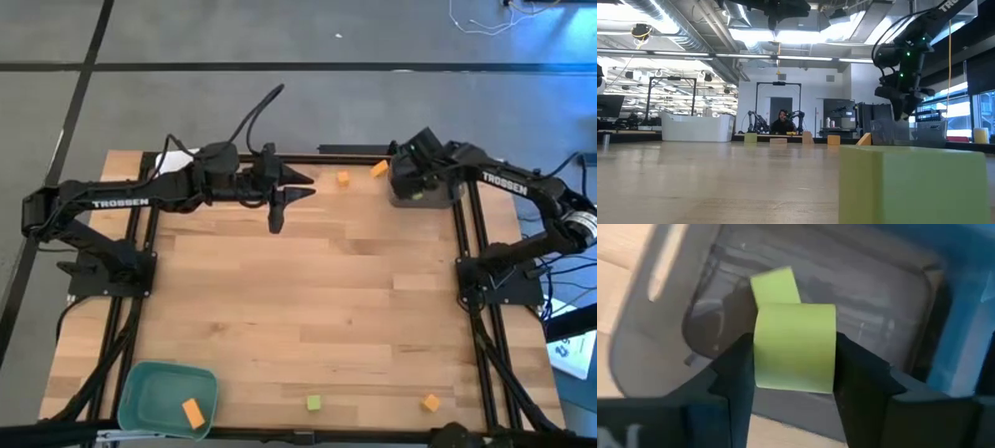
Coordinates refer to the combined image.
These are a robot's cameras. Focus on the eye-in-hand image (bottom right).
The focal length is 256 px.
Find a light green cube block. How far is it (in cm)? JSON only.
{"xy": [794, 347], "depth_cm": 9.6}
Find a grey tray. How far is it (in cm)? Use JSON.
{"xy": [666, 306], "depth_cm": 18.0}
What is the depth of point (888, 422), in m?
0.061
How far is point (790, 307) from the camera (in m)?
0.106
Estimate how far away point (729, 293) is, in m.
0.187
